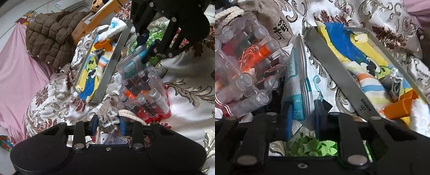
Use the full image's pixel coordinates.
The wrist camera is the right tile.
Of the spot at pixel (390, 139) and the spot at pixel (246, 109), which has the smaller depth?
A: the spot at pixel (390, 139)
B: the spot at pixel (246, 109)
A
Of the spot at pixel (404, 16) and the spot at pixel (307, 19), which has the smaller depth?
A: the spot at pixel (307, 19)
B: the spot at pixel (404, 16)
A
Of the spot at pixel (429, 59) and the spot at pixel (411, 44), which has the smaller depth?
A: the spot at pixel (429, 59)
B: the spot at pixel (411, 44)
B
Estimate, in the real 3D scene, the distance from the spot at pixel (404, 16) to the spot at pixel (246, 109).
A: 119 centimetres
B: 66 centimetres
B
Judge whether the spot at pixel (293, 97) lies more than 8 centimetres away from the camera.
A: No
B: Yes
B
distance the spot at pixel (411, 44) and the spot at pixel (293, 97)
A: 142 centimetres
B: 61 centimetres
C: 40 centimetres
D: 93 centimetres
B
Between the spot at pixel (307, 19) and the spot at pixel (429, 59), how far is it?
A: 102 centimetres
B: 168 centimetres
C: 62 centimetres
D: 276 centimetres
C
